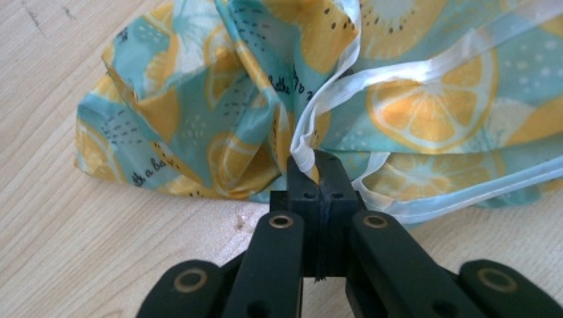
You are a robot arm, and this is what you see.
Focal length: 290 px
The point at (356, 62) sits 0.107 m from the camera.
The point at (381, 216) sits 0.073 m from the camera.
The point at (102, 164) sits 0.122 m from the camera.
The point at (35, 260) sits 0.144 m from the camera.
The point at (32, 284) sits 0.142 m from the camera.
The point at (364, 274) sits 0.070 m from the camera.
